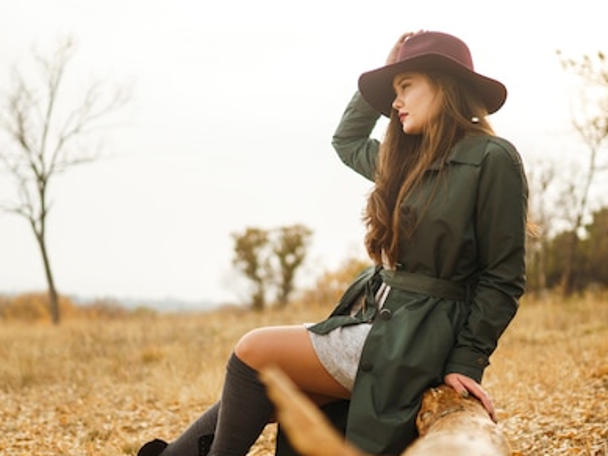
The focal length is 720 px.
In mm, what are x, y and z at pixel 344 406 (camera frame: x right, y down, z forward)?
(175, 775, 3094)

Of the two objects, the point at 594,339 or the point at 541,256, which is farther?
the point at 541,256

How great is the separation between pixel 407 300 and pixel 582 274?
32.6m

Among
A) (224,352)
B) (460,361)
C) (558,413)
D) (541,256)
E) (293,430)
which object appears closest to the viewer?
(293,430)

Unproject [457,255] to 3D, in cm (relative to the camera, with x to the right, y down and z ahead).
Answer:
(58, 10, 275)

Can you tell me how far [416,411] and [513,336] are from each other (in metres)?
8.37

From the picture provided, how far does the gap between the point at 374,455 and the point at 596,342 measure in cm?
672

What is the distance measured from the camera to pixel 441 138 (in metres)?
2.90

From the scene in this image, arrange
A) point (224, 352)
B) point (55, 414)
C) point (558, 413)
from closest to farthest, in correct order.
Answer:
point (558, 413), point (55, 414), point (224, 352)

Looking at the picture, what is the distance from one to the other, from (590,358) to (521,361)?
2.50 ft

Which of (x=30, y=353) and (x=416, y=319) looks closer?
(x=416, y=319)

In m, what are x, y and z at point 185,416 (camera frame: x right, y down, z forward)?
(-1.12, 1.78, 6.72)

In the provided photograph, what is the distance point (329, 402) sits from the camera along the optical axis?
3110 mm

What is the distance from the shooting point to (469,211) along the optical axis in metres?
2.74

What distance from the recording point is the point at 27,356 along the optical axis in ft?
34.7

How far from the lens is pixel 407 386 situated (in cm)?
263

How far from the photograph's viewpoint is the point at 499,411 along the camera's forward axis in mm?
5644

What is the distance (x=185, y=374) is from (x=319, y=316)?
7512mm

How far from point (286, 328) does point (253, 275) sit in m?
34.6

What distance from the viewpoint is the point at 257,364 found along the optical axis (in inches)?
118

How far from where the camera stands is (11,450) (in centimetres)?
567

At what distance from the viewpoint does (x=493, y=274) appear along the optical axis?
8.94ft

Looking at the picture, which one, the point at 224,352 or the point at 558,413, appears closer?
the point at 558,413
